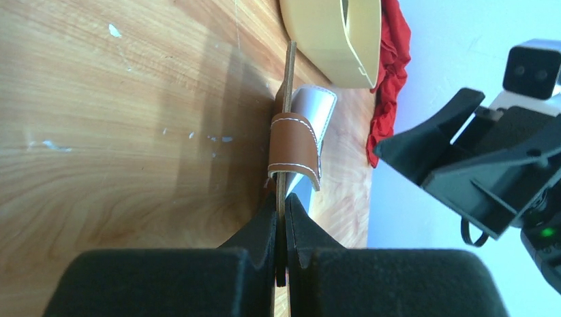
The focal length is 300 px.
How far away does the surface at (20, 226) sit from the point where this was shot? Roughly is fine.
7cm

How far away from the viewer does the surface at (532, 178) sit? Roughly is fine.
21cm

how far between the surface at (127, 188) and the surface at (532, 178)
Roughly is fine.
25cm

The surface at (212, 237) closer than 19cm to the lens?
Yes

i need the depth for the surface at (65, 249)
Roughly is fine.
8cm

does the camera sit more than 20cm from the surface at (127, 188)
No

